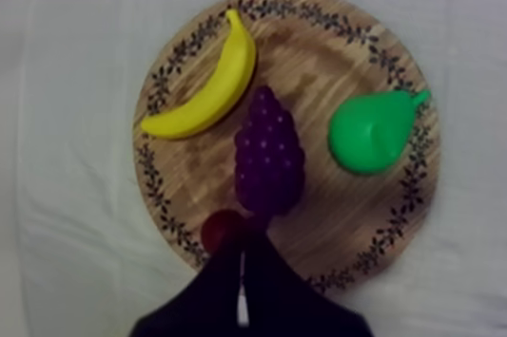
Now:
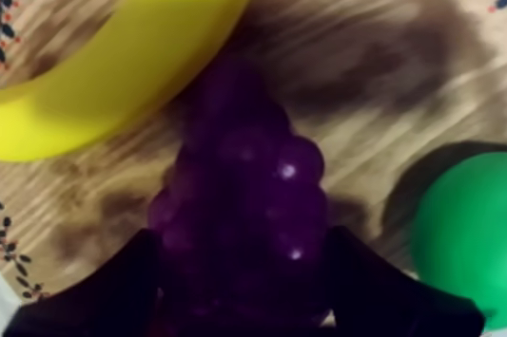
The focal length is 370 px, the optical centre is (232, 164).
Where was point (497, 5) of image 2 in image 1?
[348, 42]
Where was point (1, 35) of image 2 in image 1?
[163, 93]
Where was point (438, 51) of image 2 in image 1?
[329, 69]
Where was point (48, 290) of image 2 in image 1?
[178, 220]
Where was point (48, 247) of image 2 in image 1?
[181, 192]
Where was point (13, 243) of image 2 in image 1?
[162, 193]
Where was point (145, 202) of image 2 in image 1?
[228, 157]
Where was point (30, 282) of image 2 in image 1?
[168, 217]
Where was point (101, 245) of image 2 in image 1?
[208, 185]
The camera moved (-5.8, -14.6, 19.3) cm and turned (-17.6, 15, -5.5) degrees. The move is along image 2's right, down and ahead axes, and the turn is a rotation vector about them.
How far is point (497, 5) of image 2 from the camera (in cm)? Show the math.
Match in image 1: (348, 42)
Lens distortion: too large to triangulate
Depth ≈ 10.5 cm
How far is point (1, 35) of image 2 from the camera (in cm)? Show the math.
Match in image 1: (163, 93)
Lens distortion: too large to triangulate
Depth ≈ 13.0 cm
